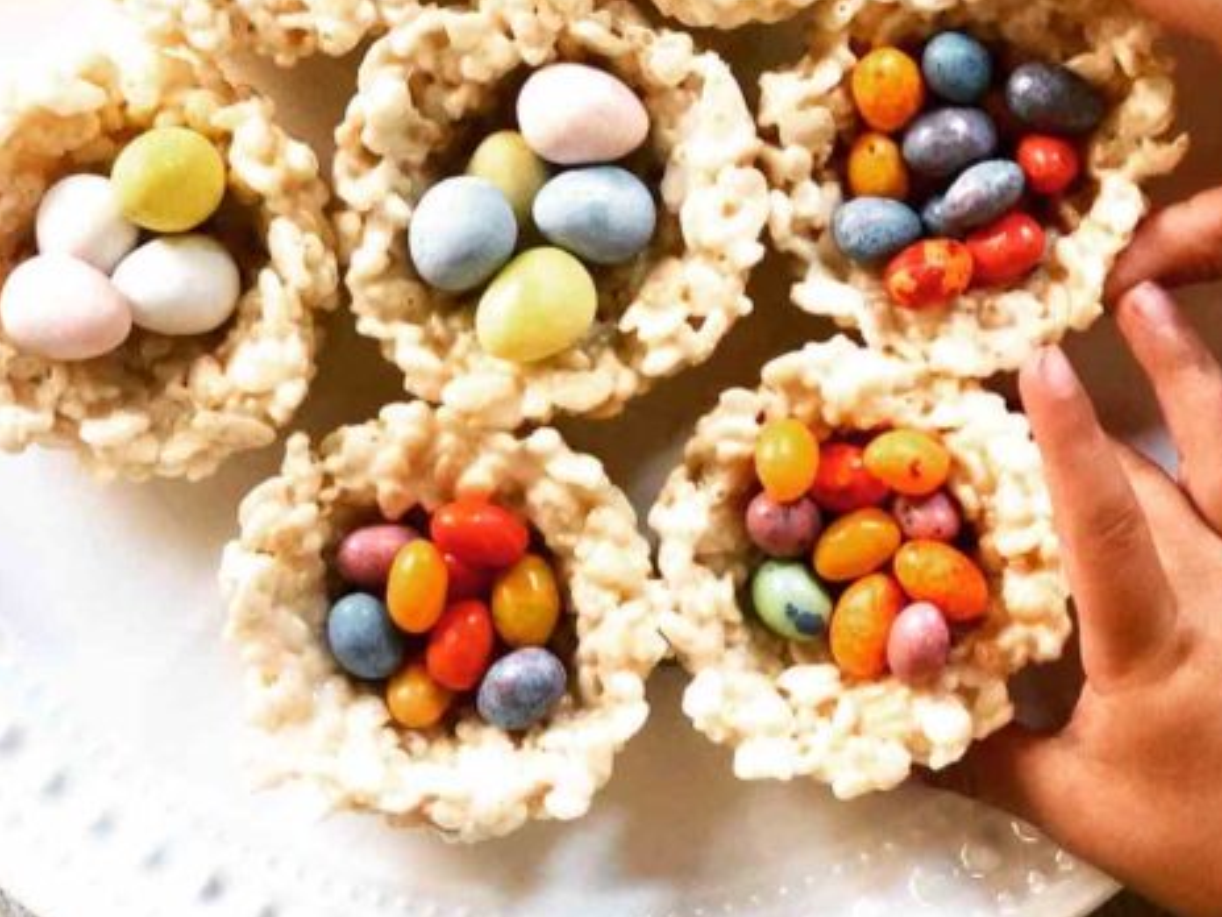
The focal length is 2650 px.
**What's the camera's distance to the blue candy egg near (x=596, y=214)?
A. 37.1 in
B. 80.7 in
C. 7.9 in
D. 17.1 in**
D

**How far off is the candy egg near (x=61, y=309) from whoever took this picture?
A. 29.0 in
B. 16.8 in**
B

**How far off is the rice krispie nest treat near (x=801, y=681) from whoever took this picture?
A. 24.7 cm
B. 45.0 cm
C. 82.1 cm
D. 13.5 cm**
B

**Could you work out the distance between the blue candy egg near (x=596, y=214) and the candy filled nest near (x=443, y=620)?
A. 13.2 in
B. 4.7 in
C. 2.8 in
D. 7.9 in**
C

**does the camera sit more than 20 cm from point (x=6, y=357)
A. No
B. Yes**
B

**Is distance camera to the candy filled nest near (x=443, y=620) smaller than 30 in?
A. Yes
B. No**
A

